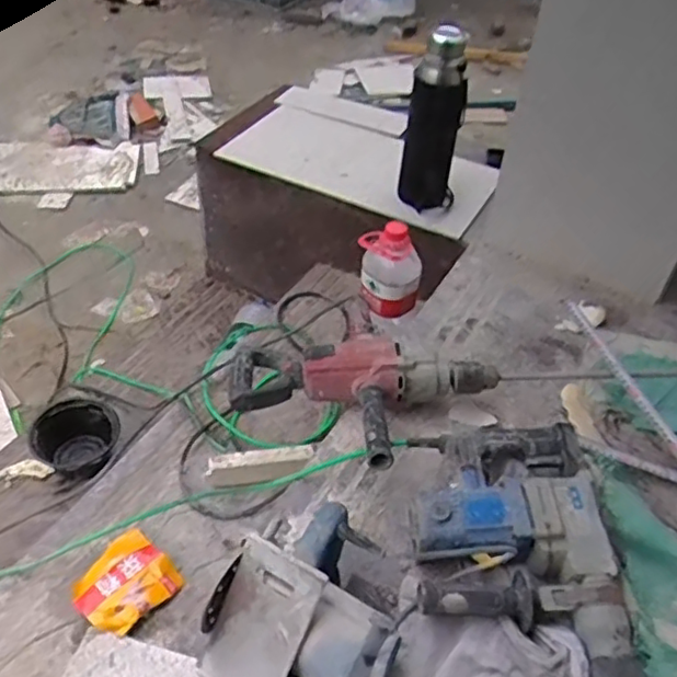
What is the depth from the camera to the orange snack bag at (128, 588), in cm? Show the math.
Opposite edges: (162, 551), (89, 624)
Physical span parallel to the image plane ≈ 15.4 cm
Span in the image = √((162 − 89)² + (624 − 551)²) = 103 px
Focal length ≈ 690 px
Depth = focal length × physical span ÷ span in the image = 690 × 15.4 ÷ 103 = 103.2 cm
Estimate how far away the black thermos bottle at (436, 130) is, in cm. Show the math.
Opposite edges: (446, 22), (420, 213)
Physical span parallel to the image plane ≈ 37.8 cm
Span in the image = √((446 − 420)² + (213 − 22)²) = 193 px
Depth = focal length × physical span ÷ span in the image = 690 × 37.8 ÷ 193 = 135.1 cm
